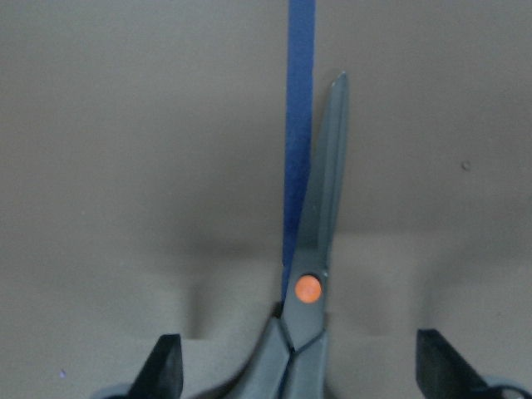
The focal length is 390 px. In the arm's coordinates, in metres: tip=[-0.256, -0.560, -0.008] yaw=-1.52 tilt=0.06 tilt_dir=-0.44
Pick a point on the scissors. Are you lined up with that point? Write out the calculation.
Scissors: pixel (320, 208)
Where the gripper would land: (296, 339)
Offset right in the image ≈ 0.009 m
Offset up in the image ≈ 0.056 m
Image right, in the arm's axes = (cos(yaw), sin(yaw)) = (cos(-1.52), sin(-1.52)) = (0.051, -0.999)
Image up, in the arm's axes = (-sin(yaw), cos(yaw)) = (0.999, 0.051)
Move = offset right * image right + offset up * image up = 0.009 * (0.051, -0.999) + 0.056 * (0.999, 0.051) = (0.056, -0.006) m
New position = tip + move = (-0.256, -0.560) + (0.056, -0.006) = (-0.200, -0.566) m
Distance to move = sqrt(0.056^2 + (-0.006)^2) = 0.056 m
Lined up (within 0.02 m)? 0.056 >= 0.02, so no
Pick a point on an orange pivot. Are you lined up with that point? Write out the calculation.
Orange pivot: pixel (307, 288)
Where the gripper would land: (296, 339)
Offset right in the image ≈ 0.002 m
Offset up in the image ≈ 0.026 m
Image right, in the arm's axes = (cos(yaw), sin(yaw)) = (cos(-1.52), sin(-1.52)) = (0.051, -0.999)
Image up, in the arm's axes = (-sin(yaw), cos(yaw)) = (0.999, 0.051)
Move = offset right * image right + offset up * image up = 0.002 * (0.051, -0.999) + 0.026 * (0.999, 0.051) = (0.026, -0.001) m
New position = tip + move = (-0.256, -0.560) + (0.026, -0.001) = (-0.230, -0.561) m
Distance to move = sqrt(0.026^2 + (-0.001)^2) = 0.026 m
Lined up (within 0.02 m)? 0.026 >= 0.02, so no
